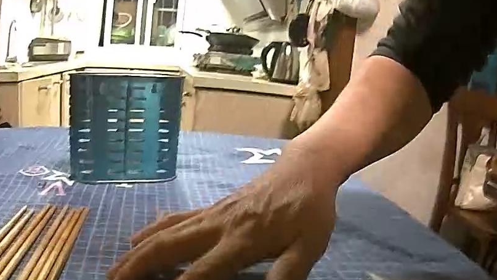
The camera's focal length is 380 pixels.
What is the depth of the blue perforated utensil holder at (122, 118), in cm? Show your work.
Real size: about 14.3 cm
Edge pixels: (70, 127), (179, 128)
Size in the image = sqrt((179 - 70)^2 + (128 - 127)^2) = 109 px
Depth = focal length * real size / size in the image = 380 * 14.3 / 109 = 49.9 cm
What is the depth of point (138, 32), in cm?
331.5
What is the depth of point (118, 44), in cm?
332.0
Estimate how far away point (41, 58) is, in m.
2.749
